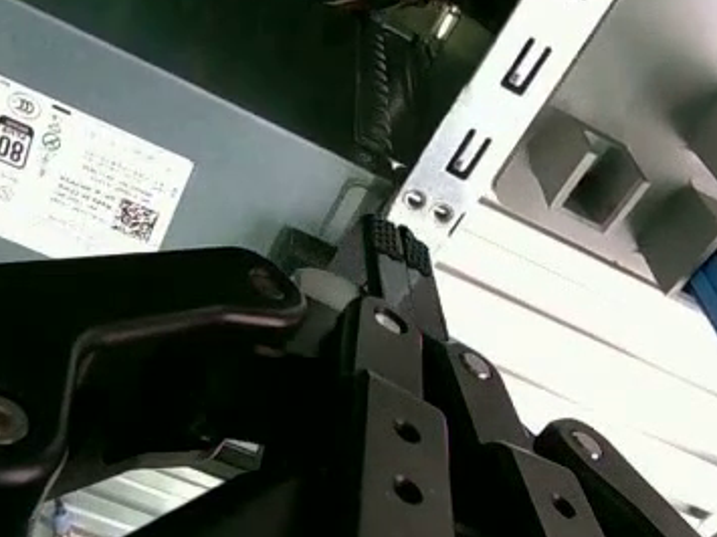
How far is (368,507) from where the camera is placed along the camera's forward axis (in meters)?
0.077

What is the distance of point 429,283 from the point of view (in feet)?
0.493

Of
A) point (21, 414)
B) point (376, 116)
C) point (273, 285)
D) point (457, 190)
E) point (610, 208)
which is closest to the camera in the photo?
point (21, 414)

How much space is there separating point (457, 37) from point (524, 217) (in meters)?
0.121

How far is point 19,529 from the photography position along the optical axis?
7.1 centimetres

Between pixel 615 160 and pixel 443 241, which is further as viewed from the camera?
pixel 615 160

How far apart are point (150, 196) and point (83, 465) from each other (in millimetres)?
118

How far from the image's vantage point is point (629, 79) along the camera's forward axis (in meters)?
0.343

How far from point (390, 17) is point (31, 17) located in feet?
0.550

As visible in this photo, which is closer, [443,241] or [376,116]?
[443,241]

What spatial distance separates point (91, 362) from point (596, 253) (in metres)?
0.333

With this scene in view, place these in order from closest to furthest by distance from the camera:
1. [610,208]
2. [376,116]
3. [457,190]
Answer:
[457,190] → [376,116] → [610,208]

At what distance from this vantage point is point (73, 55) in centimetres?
18.3

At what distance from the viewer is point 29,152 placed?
0.195 metres

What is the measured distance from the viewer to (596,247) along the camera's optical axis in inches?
15.18

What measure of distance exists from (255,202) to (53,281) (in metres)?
0.111

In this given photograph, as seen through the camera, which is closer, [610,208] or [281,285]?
[281,285]

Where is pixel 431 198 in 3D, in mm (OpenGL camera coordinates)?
(16, 16, -184)

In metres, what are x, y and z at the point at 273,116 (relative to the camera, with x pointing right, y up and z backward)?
(-0.021, 0.036, -0.195)

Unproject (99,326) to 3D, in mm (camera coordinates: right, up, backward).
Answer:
(-29, -7, -89)

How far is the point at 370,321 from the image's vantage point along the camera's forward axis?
0.120 metres

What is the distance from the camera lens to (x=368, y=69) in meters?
0.265

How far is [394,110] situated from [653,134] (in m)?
0.161
